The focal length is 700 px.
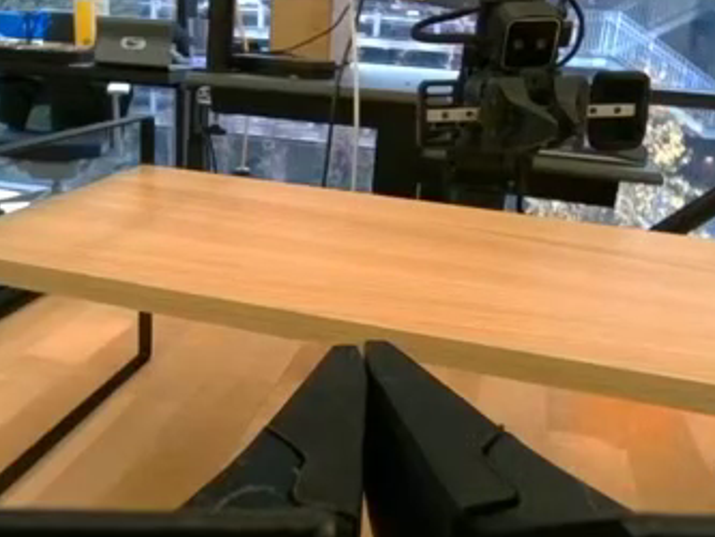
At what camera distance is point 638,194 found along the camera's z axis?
1.207 metres

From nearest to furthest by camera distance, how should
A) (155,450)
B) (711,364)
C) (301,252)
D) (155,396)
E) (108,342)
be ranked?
(711,364)
(301,252)
(155,450)
(155,396)
(108,342)

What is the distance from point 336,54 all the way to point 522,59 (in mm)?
768

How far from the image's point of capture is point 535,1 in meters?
0.595

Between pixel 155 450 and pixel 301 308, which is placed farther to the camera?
pixel 155 450

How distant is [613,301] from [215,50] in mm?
1070

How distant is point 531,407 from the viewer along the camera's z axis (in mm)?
509

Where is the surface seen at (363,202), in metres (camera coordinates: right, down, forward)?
(0.003, -0.040, 0.425)

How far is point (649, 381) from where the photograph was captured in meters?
0.239

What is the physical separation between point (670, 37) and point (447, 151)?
8.645 ft

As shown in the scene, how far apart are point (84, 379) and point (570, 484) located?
0.461m

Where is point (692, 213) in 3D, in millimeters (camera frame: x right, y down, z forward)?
(342, -57, 744)

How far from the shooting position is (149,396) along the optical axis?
463 mm

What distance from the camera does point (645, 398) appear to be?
0.241 m

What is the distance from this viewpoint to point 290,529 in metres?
0.034

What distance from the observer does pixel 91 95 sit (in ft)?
8.982

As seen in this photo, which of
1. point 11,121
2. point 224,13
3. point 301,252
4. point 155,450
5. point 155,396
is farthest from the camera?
point 11,121

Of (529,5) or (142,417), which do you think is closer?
(142,417)

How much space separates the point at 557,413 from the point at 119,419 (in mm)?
299

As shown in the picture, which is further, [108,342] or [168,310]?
[108,342]

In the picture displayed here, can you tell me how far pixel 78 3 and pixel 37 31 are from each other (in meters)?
0.282

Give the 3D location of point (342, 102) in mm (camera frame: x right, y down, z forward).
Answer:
(-28, -276, 1151)

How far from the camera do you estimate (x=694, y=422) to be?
0.516 meters
